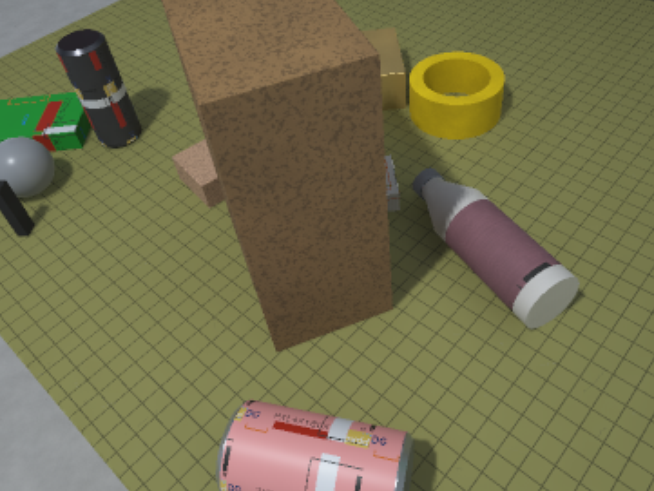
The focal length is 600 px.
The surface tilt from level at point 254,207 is 90 deg.
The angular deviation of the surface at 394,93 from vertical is 0 deg.
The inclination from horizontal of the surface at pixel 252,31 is 0 deg.
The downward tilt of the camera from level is 49 deg.
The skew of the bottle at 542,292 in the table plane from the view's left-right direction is 61 deg.
